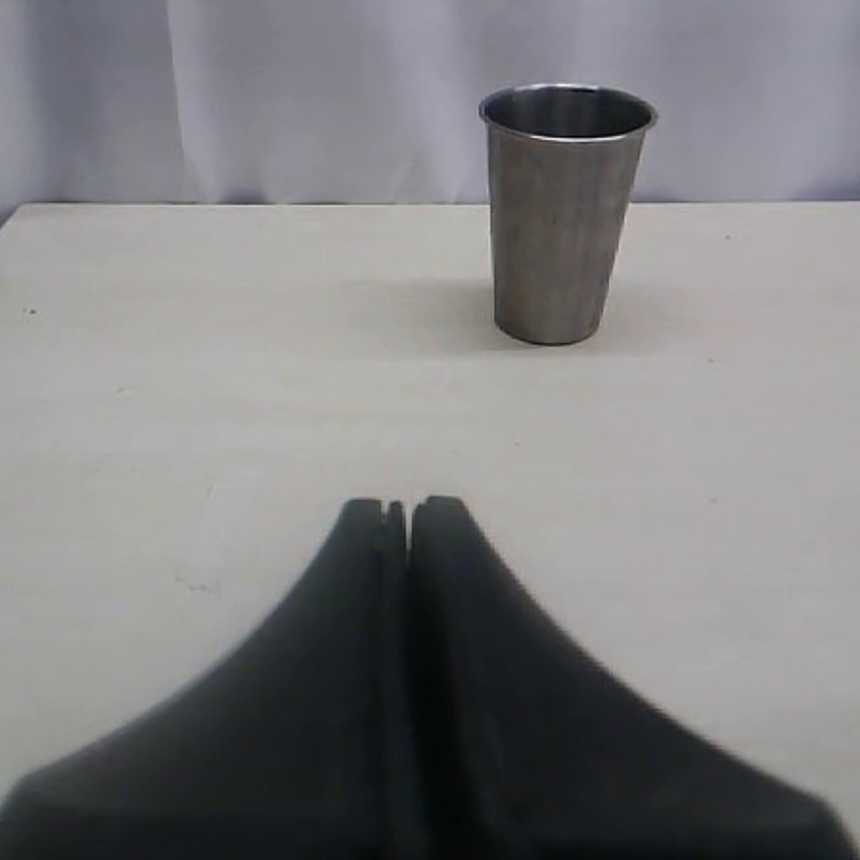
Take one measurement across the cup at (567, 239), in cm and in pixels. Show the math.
Real span ≈ 14.1 cm
Opposite edges: (567, 85), (567, 343)
Span in pixels = 343 − 85 = 258 px
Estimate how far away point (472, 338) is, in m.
0.525
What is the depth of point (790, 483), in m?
0.417
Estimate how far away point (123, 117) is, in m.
0.651
